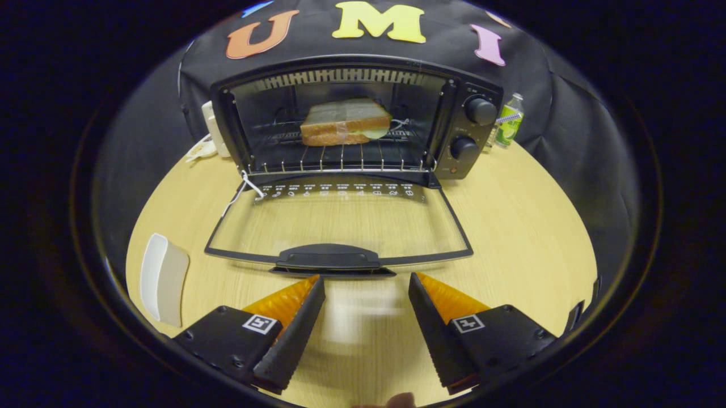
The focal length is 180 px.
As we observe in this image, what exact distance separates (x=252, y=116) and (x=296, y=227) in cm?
17.6

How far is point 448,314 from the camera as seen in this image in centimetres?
7.9

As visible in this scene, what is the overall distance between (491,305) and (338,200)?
9.11 inches

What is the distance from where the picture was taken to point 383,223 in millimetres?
203

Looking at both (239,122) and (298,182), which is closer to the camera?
(239,122)

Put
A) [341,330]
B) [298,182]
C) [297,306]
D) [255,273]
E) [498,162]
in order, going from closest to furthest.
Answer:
[297,306], [341,330], [255,273], [298,182], [498,162]

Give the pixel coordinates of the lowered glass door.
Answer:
(340,218)

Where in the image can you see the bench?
[527,226]

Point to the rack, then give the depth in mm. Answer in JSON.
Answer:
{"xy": [340, 162], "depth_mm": 214}

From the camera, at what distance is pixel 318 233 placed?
0.622 ft

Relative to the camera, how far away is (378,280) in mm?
159

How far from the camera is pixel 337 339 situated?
0.364ft

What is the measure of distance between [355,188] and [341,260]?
0.398 ft

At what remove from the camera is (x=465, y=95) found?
0.13 m

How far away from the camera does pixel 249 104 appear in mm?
150

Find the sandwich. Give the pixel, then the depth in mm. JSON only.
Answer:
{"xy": [345, 121], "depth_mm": 180}

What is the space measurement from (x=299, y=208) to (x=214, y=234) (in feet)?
0.42

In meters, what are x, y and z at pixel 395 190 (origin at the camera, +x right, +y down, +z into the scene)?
(0.036, -0.026, 0.240)

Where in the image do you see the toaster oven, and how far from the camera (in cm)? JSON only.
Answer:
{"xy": [479, 136], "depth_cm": 17.8}

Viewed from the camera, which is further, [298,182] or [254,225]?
[298,182]

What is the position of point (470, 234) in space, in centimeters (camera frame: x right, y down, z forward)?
(12.6, 3.9, 19.8)

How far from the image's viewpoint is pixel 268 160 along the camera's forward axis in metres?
0.22

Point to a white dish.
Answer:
(163, 279)
